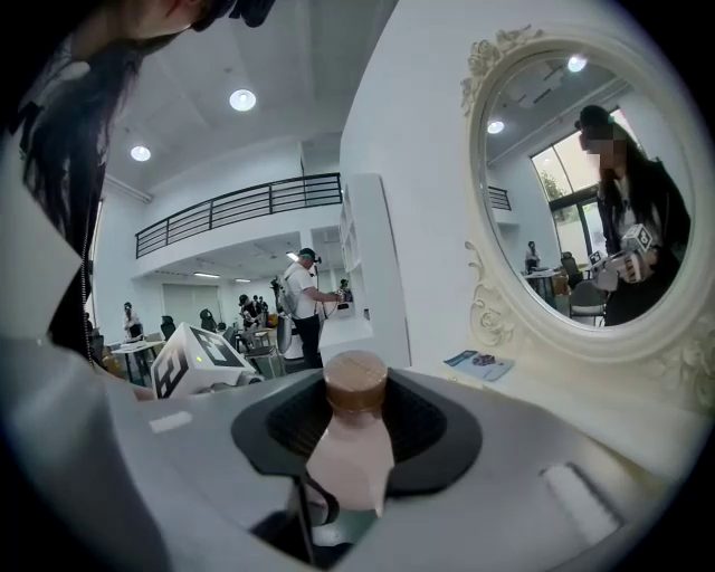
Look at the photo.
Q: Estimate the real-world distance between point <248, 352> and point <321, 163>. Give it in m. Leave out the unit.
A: 4.48
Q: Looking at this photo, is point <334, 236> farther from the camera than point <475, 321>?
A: yep
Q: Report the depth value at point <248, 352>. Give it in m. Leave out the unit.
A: 2.10
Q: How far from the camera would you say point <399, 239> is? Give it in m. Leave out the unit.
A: 1.02
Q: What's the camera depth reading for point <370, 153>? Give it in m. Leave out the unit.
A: 1.20
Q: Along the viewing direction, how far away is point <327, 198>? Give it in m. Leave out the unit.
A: 3.38
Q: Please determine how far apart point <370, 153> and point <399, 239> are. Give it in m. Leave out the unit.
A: 0.84
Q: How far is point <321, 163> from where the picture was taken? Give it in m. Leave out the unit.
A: 3.78
